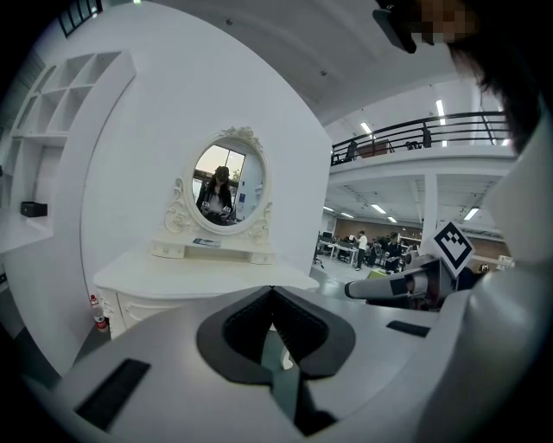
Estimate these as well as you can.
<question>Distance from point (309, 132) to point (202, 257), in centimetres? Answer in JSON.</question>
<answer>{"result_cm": 133.6}</answer>
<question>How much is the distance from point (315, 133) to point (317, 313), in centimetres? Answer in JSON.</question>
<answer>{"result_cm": 144.9}</answer>
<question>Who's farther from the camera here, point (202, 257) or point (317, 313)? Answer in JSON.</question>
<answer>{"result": "point (202, 257)"}</answer>
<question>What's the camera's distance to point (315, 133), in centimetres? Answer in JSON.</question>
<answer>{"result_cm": 111.7}</answer>
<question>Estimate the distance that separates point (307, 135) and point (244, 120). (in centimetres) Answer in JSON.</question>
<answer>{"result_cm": 60.0}</answer>
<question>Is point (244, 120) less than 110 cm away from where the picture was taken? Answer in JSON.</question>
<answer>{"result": true}</answer>
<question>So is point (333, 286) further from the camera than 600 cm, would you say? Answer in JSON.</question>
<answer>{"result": false}</answer>
